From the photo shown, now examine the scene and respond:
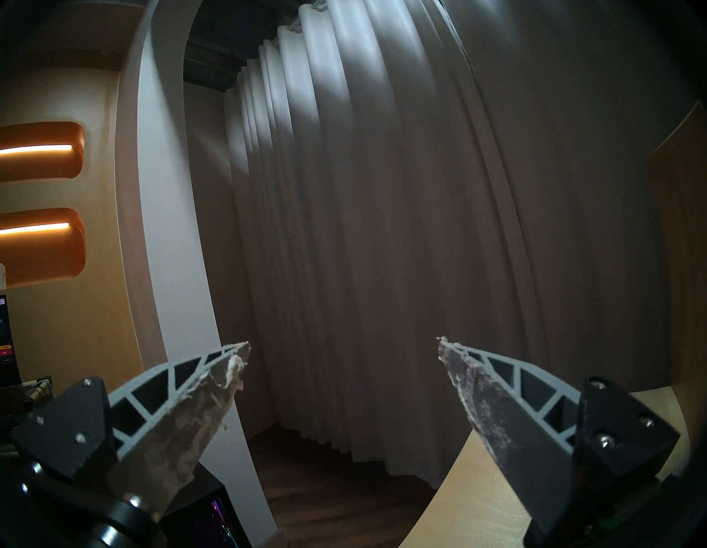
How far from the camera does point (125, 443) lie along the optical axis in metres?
0.049

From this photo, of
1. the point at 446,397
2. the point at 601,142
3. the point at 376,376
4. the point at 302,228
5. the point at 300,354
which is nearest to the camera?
the point at 601,142

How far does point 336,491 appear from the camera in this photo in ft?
4.229

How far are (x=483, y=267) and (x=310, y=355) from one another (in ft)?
3.926

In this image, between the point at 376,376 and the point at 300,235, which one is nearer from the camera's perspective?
the point at 376,376

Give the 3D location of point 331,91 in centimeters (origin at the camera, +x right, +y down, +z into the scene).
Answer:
(-10.4, -101.2, 141.0)

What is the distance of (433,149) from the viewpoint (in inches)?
42.62

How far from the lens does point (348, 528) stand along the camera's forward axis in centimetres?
103.1

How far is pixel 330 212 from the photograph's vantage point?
59.02 inches

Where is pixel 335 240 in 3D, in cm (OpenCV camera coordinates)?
(-7.8, -17.7, 148.3)

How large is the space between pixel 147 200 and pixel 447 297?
4.062ft

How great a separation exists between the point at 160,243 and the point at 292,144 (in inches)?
42.68

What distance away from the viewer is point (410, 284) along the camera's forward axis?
3.934 ft

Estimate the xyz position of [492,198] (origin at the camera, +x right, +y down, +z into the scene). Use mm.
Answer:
(536, -279, 973)

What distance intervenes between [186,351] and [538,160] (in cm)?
145.5

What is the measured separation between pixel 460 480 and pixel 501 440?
37.1 cm

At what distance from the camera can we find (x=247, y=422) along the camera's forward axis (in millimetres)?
1969

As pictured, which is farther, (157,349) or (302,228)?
(302,228)

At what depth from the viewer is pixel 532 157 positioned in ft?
2.851

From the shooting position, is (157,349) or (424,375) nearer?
(157,349)

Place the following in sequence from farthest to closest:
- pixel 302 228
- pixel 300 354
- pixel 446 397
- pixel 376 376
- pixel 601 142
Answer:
pixel 300 354, pixel 302 228, pixel 376 376, pixel 446 397, pixel 601 142

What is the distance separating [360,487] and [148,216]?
5.309 ft

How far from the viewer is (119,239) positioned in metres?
1.037
